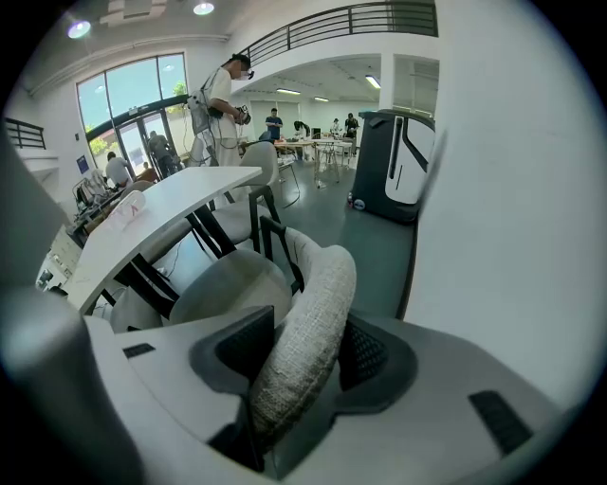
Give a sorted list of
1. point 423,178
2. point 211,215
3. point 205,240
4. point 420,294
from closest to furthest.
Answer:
point 211,215 → point 420,294 → point 205,240 → point 423,178

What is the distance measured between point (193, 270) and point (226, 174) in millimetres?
1098

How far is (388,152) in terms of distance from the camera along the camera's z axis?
1058 mm

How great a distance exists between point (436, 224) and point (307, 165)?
321.3 cm

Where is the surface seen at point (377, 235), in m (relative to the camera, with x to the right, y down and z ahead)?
(0.688, -0.031, 1.247)

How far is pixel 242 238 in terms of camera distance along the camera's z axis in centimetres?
65.5

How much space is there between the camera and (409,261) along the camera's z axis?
99.8 cm

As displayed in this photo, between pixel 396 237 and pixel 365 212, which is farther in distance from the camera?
pixel 365 212

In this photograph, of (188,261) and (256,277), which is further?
(188,261)

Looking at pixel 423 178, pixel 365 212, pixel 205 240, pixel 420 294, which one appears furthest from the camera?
pixel 365 212

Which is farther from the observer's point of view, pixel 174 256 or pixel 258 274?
pixel 174 256

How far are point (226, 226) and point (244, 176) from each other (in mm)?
394

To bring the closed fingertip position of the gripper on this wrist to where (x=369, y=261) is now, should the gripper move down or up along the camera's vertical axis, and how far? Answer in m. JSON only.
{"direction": "down", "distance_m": 0.127}

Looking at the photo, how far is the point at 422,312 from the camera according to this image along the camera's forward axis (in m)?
0.480

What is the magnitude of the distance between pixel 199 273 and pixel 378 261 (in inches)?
58.13

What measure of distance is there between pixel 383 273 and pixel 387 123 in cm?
124.2

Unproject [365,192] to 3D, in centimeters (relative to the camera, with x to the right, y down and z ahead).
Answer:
(65.5, -49.2, 141.9)

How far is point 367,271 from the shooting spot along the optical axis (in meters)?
0.978

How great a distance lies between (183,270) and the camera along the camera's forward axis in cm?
106.2

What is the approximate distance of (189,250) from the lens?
1.253 meters

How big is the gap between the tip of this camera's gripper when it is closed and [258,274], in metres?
0.422

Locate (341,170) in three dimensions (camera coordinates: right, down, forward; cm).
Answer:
(80.9, -145.8, 284.8)

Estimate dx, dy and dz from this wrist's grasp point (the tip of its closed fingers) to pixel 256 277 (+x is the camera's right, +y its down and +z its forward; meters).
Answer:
(-0.162, 0.083, 0.375)

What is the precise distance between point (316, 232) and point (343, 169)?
2.352m

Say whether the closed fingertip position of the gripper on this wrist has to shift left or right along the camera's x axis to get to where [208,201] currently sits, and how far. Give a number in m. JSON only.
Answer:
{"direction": "left", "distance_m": 0.224}

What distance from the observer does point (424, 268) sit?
683 millimetres

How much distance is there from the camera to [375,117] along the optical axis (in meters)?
0.949
